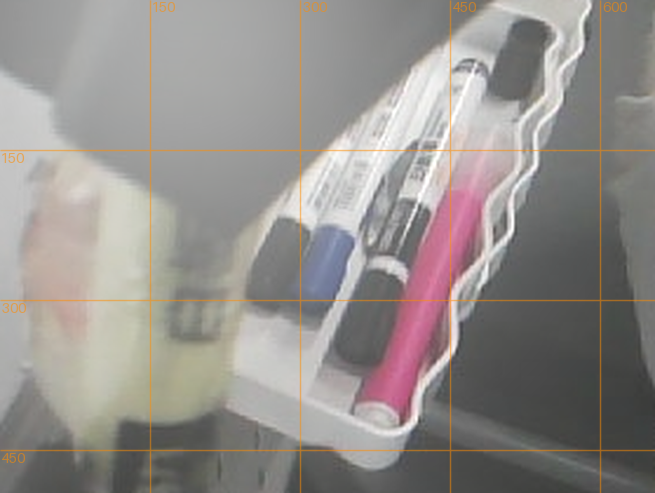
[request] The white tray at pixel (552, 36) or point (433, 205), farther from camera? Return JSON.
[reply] {"result": "white tray at pixel (552, 36)"}
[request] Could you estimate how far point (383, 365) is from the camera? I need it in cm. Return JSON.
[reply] {"result_cm": 39}
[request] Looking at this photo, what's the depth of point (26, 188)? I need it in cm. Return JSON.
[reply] {"result_cm": 21}
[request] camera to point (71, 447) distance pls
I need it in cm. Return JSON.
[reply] {"result_cm": 12}
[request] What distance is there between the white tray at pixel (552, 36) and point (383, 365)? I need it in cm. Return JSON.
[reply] {"result_cm": 21}
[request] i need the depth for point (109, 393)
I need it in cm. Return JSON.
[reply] {"result_cm": 11}
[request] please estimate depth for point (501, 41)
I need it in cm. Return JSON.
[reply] {"result_cm": 52}
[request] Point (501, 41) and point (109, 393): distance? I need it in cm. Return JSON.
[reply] {"result_cm": 43}
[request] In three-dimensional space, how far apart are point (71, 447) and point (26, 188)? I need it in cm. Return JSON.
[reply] {"result_cm": 10}
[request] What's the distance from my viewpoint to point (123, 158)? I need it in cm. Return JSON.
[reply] {"result_cm": 9}
